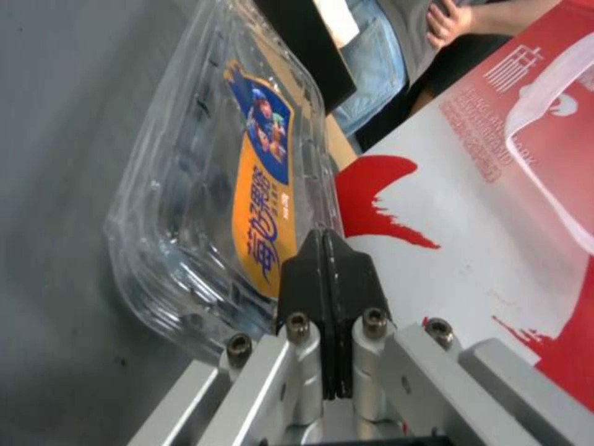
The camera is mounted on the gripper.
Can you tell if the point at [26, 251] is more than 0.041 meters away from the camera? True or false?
true

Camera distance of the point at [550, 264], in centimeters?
It's about 20.7 centimeters away.

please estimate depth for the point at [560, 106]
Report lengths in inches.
Close to 8.8 inches.

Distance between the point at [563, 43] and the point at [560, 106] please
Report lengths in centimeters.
That's roughly 6.9 centimeters.

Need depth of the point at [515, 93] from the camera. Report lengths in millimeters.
The camera is 266 millimeters from the point at [515, 93].

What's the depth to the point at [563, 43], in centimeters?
About 25.6 centimeters from the camera.

